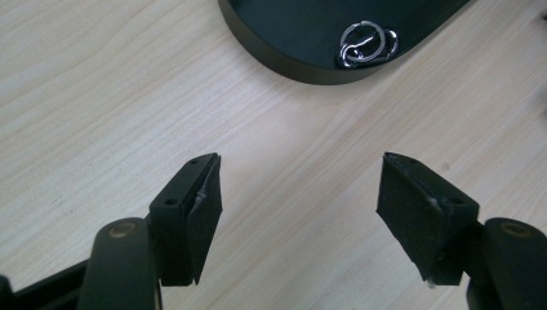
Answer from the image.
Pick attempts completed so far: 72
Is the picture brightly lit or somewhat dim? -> The picture is somewhat dim, with soft, muted lighting.
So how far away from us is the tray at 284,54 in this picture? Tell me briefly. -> Looking through the camera, the tray at 284,54 is about 17 centimetres away.
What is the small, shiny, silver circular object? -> A metal ring, like a key ring
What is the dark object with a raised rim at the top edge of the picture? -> It is a dark tray with a rounded end.
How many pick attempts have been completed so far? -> So far, 72 pick attempts have been completed.
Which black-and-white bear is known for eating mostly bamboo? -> The giant panda is known for eating mostly bamboo.
